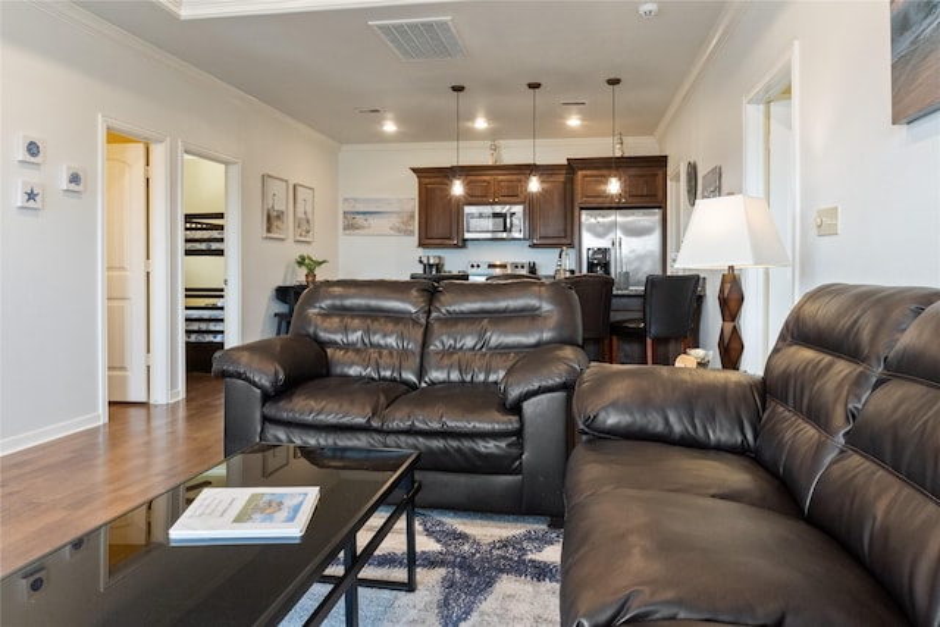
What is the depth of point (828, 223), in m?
2.479
